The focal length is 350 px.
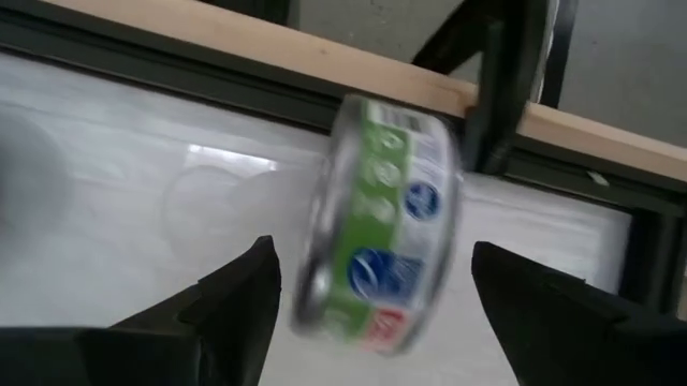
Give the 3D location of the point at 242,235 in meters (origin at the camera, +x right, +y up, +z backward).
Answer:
(-0.049, -0.019, -0.161)

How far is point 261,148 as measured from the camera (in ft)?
0.531

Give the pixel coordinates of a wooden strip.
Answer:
(321, 54)

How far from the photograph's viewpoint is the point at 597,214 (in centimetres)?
18.4

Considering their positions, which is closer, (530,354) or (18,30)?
(530,354)

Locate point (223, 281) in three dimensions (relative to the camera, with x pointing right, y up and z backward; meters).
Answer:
(-0.027, -0.019, -0.075)

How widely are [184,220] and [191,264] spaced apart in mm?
20

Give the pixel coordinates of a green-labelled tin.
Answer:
(375,232)

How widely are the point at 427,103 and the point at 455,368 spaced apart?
132 millimetres

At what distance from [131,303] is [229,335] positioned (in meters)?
0.114

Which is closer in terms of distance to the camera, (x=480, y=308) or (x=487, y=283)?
(x=487, y=283)

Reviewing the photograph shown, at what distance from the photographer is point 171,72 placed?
147mm

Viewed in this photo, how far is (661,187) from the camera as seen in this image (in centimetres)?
18.1

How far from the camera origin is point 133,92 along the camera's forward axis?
0.154m

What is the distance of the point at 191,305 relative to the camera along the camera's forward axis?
0.211ft

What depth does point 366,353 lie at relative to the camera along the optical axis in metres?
0.168

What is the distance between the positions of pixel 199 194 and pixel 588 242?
0.199m

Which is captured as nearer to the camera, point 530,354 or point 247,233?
point 530,354

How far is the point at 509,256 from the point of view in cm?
9.0
